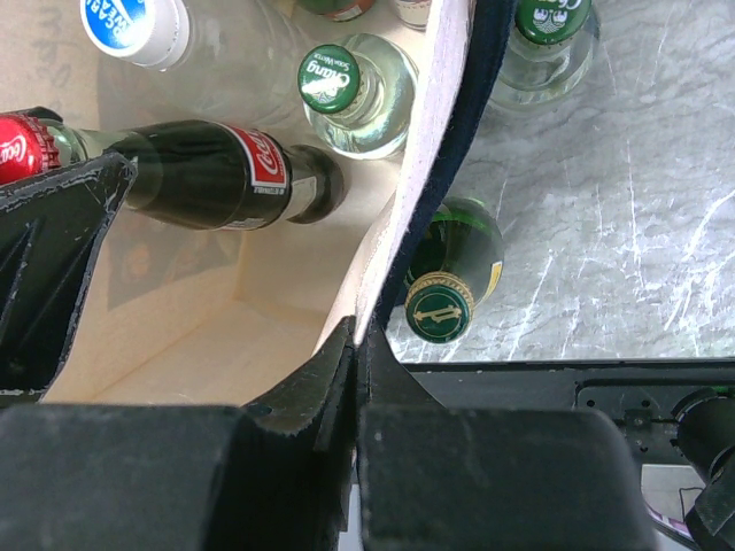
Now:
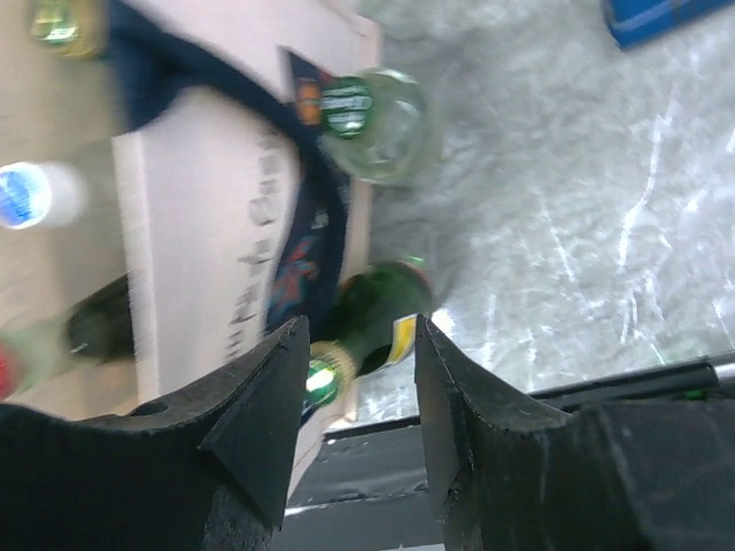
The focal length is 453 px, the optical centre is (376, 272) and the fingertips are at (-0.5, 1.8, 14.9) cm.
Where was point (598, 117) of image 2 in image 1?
[716, 95]
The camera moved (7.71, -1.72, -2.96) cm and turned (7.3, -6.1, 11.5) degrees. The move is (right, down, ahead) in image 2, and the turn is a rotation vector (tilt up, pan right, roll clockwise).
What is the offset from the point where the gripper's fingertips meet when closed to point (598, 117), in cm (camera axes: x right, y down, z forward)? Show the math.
Match in image 1: (716, 95)
Lens distortion: small
With the camera's turn undone = (716, 95) rotated by (-7.3, 6.1, -11.5) degrees = (738, 77)
Shift in x = 738 − 598 = 140 px
Pixels from centre = 738 − 376 = 362 px
Depth = (focal length × move right − pixels from centre × move ahead) / shift = (453 × 7.71 − 362 × (-2.96)) / 140 = (3492.63 − (-1071.52)) / 140 = 4564.15 / 140 = 32.6 cm
Right of the camera ≈ 16.2 cm
Down from the camera ≈ -11.3 cm
Offset = (right, down, depth) − fingertips = (16.2, -11.3, 32.6) − (-0.5, 1.8, 14.9) = (16.7, -13.1, 17.7) cm
Would closing now pinch that exact spot? no
